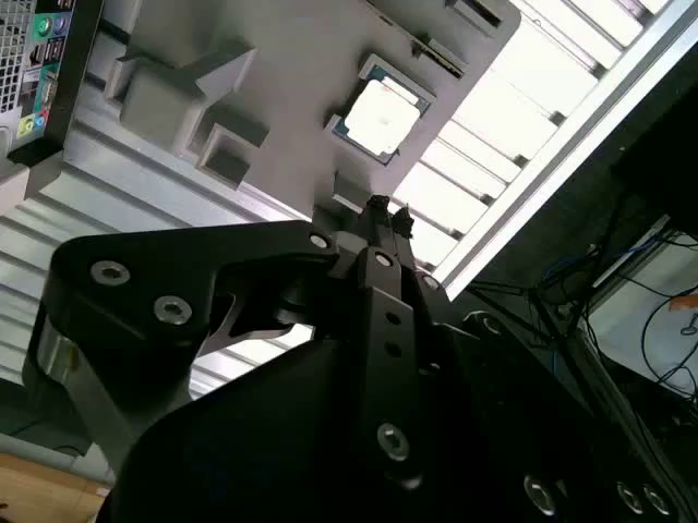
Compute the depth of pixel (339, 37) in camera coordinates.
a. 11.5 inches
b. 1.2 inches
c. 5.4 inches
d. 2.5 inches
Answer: a.
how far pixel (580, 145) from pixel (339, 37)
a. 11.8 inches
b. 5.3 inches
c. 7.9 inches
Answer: c.
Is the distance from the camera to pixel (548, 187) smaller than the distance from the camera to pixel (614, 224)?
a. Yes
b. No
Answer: a.
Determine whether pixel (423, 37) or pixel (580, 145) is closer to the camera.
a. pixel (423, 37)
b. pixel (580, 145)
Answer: a.
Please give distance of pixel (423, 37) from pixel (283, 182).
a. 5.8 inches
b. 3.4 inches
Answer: a.
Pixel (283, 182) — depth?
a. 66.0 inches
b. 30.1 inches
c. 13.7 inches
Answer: c.
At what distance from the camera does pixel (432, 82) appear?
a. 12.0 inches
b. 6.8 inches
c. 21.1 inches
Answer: a.
